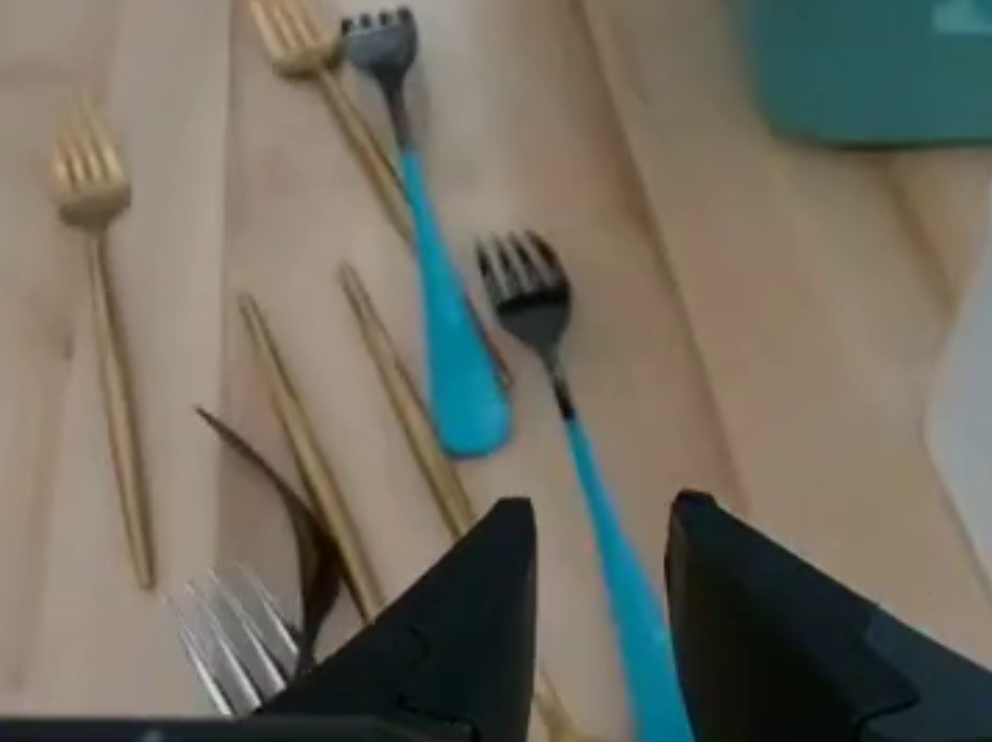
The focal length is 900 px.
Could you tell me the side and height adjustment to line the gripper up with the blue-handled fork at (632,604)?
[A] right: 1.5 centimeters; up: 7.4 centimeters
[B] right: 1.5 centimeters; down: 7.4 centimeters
B

